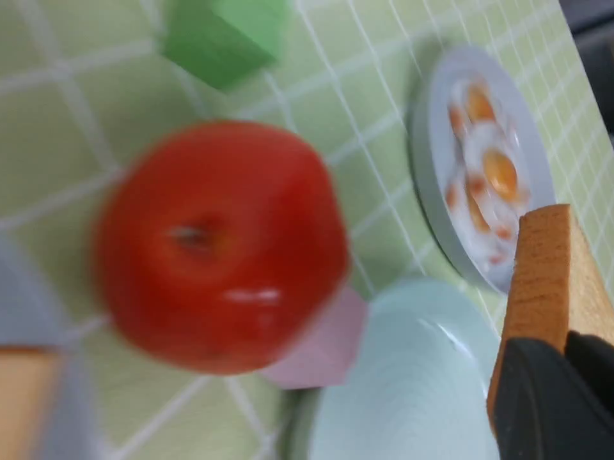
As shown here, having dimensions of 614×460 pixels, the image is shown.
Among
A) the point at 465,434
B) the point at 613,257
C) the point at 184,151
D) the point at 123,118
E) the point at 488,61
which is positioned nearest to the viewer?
the point at 184,151

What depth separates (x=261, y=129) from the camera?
0.593ft

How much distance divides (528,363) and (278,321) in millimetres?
73

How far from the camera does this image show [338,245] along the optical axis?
0.17m

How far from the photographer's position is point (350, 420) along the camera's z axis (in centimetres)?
25.5

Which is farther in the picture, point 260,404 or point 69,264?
point 260,404

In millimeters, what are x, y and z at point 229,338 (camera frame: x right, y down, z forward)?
(-21, 29, 155)

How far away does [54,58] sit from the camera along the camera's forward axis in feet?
0.64

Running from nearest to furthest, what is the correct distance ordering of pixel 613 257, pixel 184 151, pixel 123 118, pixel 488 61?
1. pixel 184 151
2. pixel 123 118
3. pixel 488 61
4. pixel 613 257

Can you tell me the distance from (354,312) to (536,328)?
0.10 m

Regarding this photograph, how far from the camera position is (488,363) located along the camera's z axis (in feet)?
1.12

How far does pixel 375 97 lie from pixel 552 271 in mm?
212

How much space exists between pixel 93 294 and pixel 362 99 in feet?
0.65

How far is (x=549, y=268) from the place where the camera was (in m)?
0.15

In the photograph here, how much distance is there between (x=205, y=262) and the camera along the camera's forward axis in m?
0.15

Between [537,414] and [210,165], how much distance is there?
11.0 centimetres

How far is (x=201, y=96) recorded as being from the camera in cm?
24.0

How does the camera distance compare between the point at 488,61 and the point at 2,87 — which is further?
the point at 488,61

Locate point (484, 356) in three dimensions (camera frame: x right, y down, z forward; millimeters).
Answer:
(106, 76, 341)

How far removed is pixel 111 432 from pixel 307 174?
3.92 inches

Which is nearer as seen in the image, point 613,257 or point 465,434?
point 465,434

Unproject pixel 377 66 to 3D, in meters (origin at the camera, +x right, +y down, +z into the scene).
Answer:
(0.043, -0.099, 0.351)

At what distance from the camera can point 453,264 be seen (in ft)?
1.18
